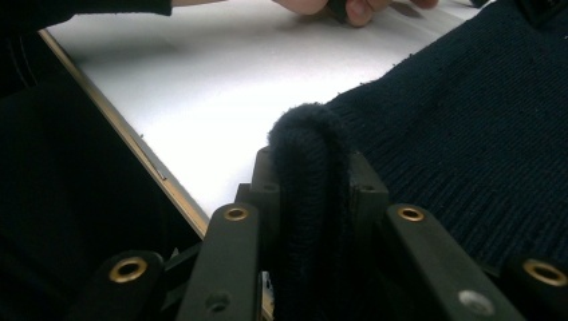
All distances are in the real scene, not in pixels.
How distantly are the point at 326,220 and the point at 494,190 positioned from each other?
0.088m

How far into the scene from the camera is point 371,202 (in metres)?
0.075

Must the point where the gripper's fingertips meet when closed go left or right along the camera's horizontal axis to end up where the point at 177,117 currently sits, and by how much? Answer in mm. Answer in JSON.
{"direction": "left", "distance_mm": 66}

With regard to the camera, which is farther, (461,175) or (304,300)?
(461,175)

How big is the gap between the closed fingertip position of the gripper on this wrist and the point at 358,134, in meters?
0.033

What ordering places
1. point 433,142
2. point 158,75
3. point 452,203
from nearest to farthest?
point 452,203 → point 433,142 → point 158,75

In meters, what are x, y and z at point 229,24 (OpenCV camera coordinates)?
(-0.040, -0.101, 0.215)

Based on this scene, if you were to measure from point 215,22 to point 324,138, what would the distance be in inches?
6.96

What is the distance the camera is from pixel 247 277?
52 mm

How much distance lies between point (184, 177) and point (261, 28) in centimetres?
13.5

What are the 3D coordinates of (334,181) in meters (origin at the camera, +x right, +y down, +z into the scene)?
(0.014, 0.006, 0.081)

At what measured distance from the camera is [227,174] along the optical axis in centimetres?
13.0

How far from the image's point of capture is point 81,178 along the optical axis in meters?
0.238

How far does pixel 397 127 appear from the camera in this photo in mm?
135

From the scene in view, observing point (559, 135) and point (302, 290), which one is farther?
point (559, 135)

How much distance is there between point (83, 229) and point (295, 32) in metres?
0.214

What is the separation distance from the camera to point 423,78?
160 millimetres

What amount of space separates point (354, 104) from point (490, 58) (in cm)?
12.0

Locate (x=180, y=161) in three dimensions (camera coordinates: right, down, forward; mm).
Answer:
(-49, 0, 139)

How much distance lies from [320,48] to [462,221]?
14.5 cm

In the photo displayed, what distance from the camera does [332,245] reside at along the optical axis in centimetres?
7.9

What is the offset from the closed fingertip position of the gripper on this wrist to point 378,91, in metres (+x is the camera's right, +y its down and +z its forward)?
(0.038, -0.040, 0.030)

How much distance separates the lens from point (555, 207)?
11.8 centimetres

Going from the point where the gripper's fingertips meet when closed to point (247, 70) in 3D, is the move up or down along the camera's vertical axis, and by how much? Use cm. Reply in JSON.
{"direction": "up", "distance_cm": 6.3}

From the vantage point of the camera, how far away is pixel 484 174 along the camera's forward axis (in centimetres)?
13.1

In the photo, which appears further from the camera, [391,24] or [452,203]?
[391,24]

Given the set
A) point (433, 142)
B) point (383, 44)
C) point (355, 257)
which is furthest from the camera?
point (383, 44)
